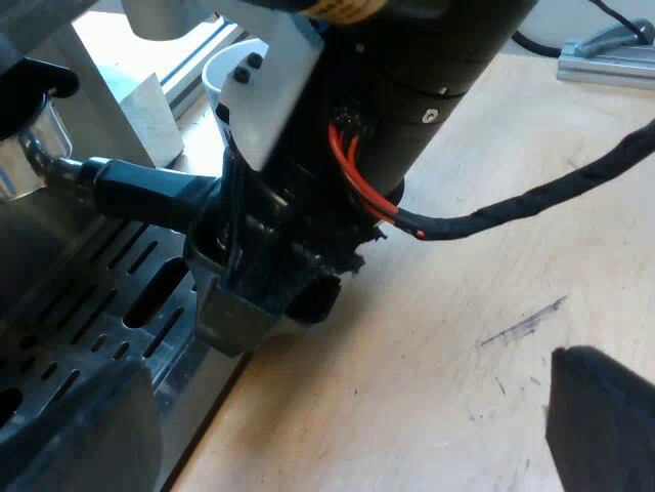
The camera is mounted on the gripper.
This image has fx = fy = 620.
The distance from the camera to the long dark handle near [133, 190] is 0.27 meters.
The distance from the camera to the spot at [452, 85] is 0.19 meters.
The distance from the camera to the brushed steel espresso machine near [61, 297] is 0.38 meters.
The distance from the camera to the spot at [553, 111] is 0.54 meters.
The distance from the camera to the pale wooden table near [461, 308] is 0.41 meters.
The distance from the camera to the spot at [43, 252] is 0.39 meters.
